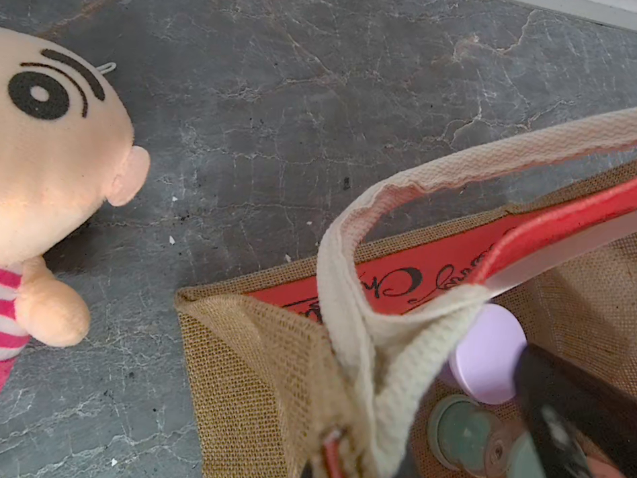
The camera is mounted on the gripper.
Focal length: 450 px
how far away is the spot at pixel (82,163) from the camera in this shot
21.5 cm
Need depth of the spot at pixel (551,470) from the camera.
10.8 cm
Judging from the image, how far is the spot at pixel (551,470) from the spot at pixel (187,354)?
20.4 cm
Please tell me the depth of the spot at pixel (74,34) as seen from the camera.
28.8 cm
please estimate depth for the spot at pixel (187,354)
26.6 cm
